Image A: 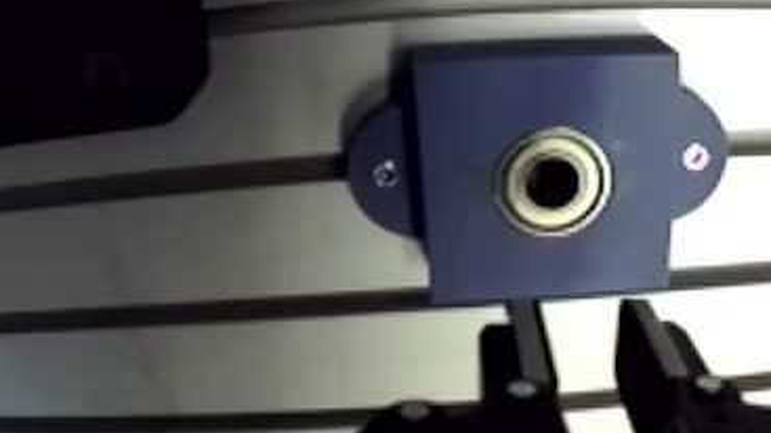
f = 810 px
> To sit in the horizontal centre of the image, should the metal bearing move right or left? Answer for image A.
left
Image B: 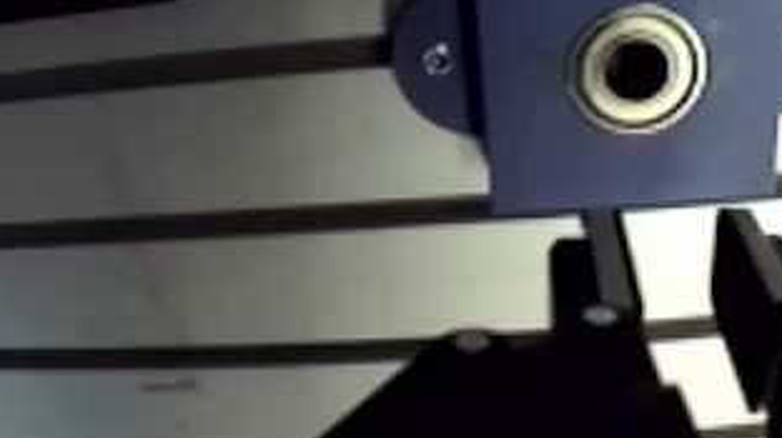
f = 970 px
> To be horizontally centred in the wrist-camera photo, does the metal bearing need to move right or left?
left
